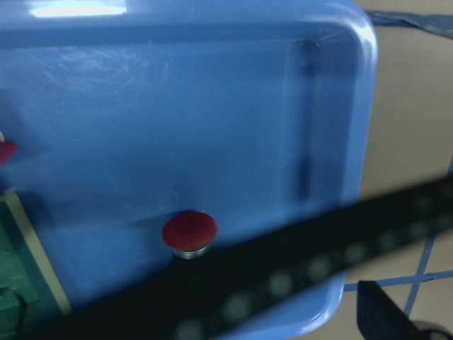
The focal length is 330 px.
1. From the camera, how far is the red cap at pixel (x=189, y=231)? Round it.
It's about 22 cm away.
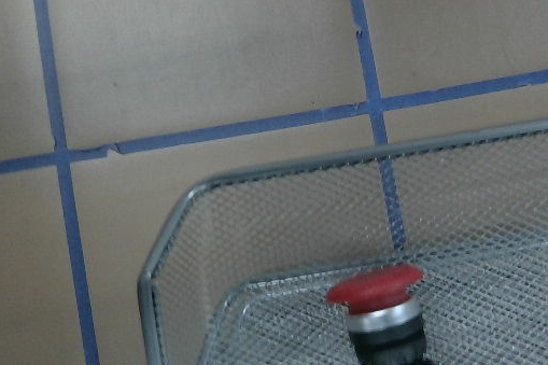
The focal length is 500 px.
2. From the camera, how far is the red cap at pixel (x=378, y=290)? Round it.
It's about 23 cm away.
